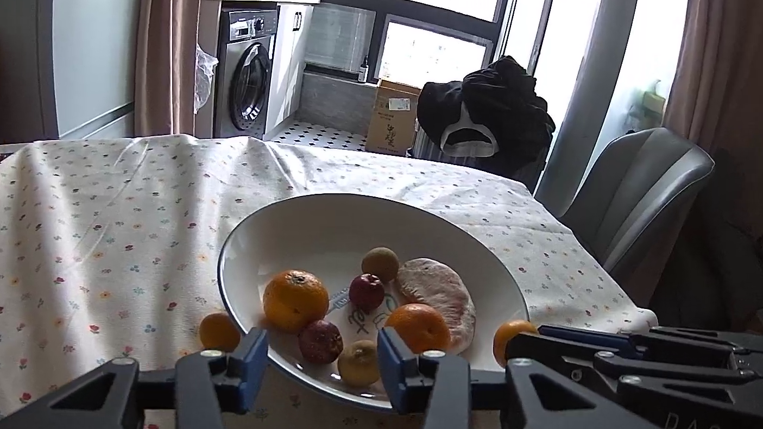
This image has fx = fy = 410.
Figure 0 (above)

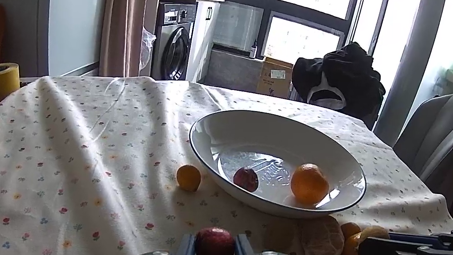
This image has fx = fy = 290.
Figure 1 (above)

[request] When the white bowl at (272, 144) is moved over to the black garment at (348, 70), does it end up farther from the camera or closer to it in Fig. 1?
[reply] farther
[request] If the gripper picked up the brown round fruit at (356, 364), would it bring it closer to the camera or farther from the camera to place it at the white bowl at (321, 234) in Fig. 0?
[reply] farther
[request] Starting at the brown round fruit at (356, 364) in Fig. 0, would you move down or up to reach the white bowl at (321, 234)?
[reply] up
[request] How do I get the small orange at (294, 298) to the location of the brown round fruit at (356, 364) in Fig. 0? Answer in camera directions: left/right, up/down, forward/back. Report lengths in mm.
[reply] 35 millimetres right, 34 millimetres down, 20 millimetres back
